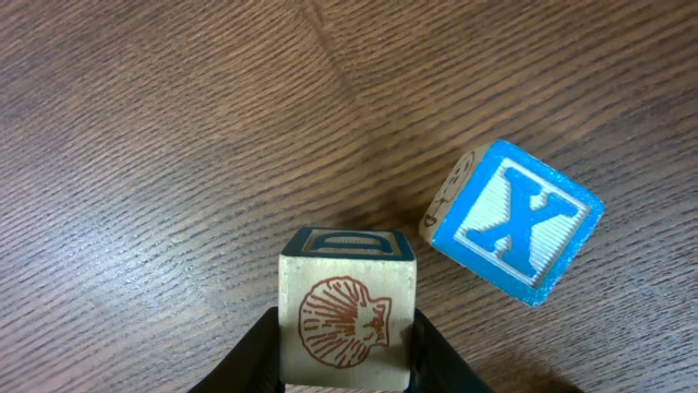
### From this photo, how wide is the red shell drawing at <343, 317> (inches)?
0.8 in

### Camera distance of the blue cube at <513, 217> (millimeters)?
81 mm

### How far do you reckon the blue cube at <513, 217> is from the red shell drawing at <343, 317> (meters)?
0.045 m

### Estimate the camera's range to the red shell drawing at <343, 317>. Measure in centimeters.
7.7 cm

